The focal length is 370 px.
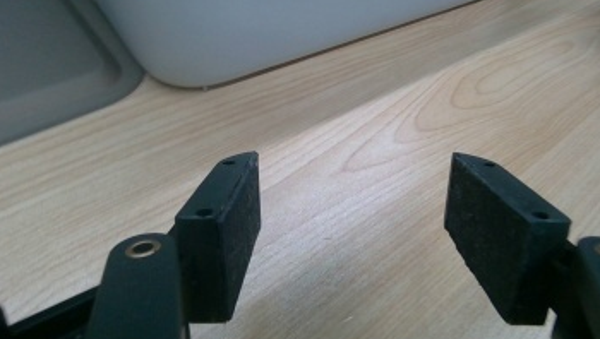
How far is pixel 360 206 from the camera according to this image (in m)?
0.142

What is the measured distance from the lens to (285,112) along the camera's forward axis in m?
0.171

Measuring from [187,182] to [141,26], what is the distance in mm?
67

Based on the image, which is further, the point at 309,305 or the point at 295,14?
the point at 295,14

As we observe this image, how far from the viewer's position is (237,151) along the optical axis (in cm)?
15.4

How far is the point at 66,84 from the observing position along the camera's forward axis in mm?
169

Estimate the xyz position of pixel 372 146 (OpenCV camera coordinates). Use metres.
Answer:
(0.032, -0.010, 0.162)

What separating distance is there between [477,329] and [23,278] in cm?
14.1

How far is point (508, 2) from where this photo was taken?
0.266 meters

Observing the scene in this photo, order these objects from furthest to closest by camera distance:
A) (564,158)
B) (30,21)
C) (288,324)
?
1. (30,21)
2. (564,158)
3. (288,324)

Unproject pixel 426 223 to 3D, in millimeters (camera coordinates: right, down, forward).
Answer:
(48, 20, 139)

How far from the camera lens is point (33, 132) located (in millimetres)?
152

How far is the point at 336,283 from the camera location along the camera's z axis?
4.80 inches

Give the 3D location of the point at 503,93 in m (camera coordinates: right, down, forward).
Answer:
(0.110, -0.041, 0.194)

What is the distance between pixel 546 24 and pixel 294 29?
0.194 meters

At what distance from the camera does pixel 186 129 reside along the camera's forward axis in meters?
0.160

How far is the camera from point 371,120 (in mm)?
173

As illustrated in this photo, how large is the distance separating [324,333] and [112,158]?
0.103m

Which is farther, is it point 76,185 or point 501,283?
point 76,185

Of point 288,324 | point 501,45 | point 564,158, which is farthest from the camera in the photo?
point 501,45

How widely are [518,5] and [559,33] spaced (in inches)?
1.53

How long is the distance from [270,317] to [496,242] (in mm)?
70
